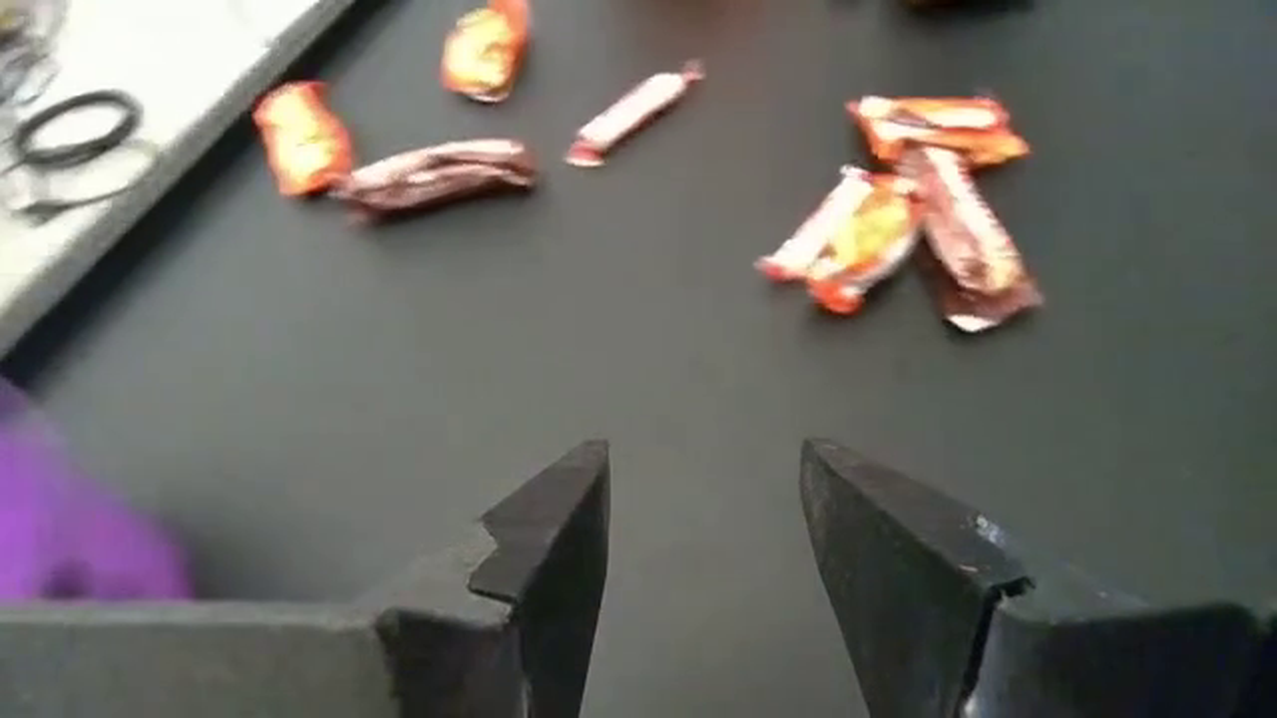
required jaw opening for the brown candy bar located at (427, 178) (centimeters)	2.7
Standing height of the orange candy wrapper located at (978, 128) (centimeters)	2.1
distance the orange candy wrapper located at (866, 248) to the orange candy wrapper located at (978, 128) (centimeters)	9.9
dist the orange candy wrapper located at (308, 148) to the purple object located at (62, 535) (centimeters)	22.9
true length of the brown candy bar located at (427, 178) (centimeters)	10.1
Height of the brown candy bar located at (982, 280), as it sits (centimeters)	2.6
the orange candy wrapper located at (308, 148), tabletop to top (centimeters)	2.4
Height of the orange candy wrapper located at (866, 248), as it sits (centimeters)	2.3
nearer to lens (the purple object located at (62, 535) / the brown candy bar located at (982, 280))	purple object
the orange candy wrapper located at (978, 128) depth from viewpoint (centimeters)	31.3
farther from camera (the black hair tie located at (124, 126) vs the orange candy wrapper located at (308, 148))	black hair tie
